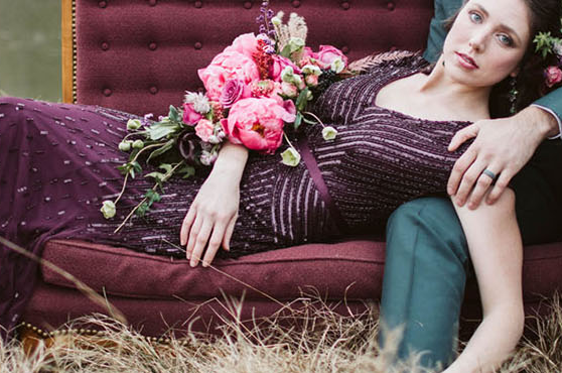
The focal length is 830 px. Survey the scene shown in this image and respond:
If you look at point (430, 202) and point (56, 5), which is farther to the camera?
point (56, 5)

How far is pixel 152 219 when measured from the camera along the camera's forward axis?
2.12 meters

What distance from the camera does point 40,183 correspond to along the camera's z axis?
215 cm

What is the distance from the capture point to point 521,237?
6.80 ft

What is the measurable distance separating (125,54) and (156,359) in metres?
1.18

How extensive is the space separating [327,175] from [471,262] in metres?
0.41

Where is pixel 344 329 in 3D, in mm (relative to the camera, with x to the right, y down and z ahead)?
(154, 339, 2056)

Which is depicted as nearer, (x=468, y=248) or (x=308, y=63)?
(x=468, y=248)

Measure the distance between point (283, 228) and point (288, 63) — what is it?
1.60 ft

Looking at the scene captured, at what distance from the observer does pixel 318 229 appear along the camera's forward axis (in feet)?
7.01

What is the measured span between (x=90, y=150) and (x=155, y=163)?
0.18 m

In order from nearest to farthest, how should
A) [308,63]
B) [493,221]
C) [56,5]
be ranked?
[493,221] < [308,63] < [56,5]

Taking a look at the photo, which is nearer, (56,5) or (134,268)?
(134,268)

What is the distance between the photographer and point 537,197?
210cm

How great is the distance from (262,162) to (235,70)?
0.85 ft

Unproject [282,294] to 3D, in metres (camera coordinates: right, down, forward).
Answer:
(0.00, 0.26, 2.06)

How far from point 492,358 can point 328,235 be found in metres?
0.52

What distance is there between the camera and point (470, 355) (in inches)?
71.9

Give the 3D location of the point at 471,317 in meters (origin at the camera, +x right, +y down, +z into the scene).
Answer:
(0.47, 0.31, 2.09)

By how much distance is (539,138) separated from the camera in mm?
1941

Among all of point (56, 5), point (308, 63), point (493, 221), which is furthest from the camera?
point (56, 5)

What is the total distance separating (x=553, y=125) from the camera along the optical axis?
6.42ft

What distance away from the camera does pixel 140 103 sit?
2852mm
